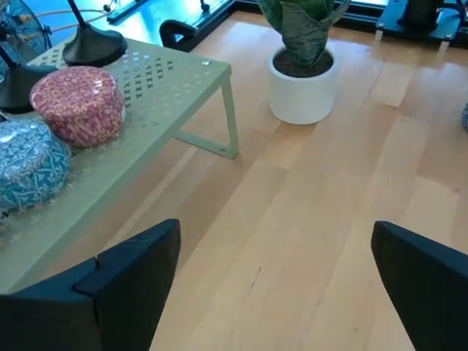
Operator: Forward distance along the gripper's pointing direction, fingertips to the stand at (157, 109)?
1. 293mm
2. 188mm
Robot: 2
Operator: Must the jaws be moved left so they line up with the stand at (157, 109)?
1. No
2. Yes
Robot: 2
